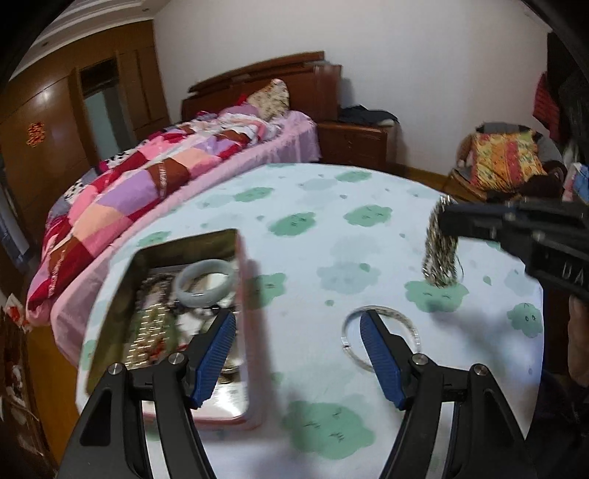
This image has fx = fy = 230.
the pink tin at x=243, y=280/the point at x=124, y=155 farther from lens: The point at x=124, y=155.
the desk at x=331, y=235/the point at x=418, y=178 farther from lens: The point at x=418, y=178.
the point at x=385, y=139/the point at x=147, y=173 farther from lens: The point at x=385, y=139.
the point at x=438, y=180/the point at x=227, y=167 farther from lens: The point at x=438, y=180.
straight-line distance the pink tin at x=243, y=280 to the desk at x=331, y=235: 131 mm.
